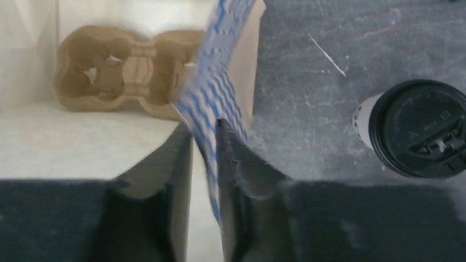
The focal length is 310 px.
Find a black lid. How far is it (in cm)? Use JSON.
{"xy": [427, 129], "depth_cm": 26.6}
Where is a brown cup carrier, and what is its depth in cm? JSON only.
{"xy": [156, 60], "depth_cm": 36.7}
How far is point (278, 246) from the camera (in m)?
0.045
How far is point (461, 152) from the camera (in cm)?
25.9
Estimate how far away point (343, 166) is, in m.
0.385
